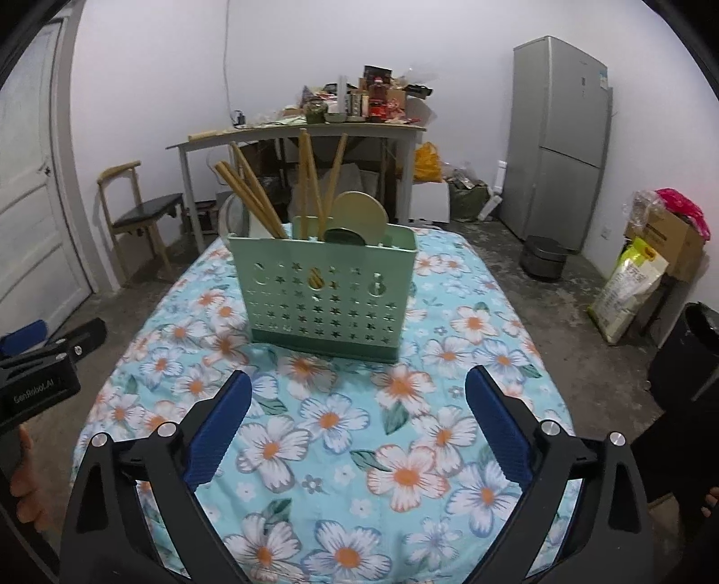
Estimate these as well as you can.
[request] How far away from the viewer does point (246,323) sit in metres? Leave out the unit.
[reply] 0.34
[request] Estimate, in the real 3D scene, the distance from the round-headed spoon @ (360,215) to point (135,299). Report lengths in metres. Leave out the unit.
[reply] 1.52
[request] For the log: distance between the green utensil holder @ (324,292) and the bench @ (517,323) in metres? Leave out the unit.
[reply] 0.29
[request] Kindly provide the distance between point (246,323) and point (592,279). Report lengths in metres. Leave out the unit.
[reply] 2.11
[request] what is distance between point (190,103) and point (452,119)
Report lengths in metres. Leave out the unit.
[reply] 2.10
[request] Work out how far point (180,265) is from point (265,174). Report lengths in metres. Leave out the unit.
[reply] 0.89
